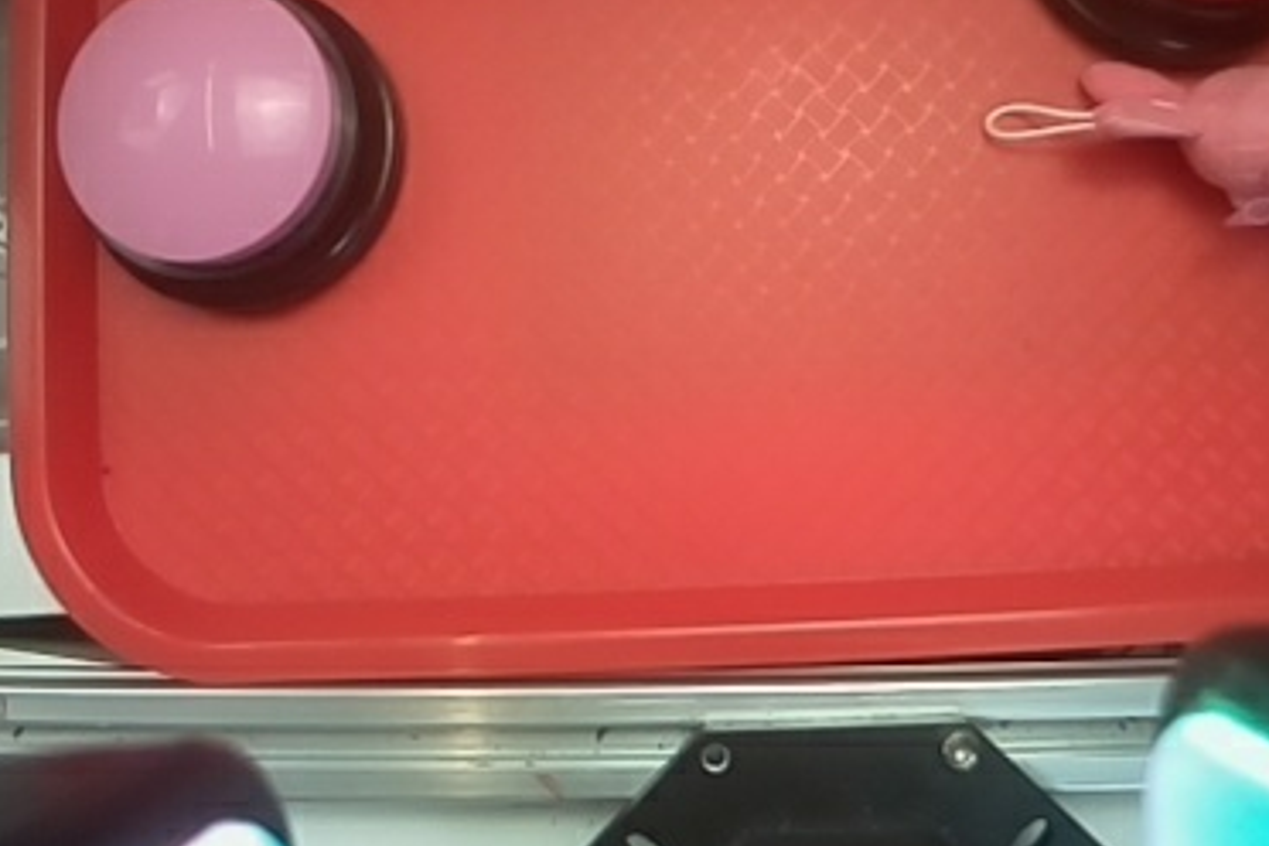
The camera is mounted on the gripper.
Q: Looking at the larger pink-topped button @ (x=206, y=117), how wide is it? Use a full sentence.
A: A grasp on the larger pink-topped button @ (x=206, y=117) requires a jaw opening of about 72mm.
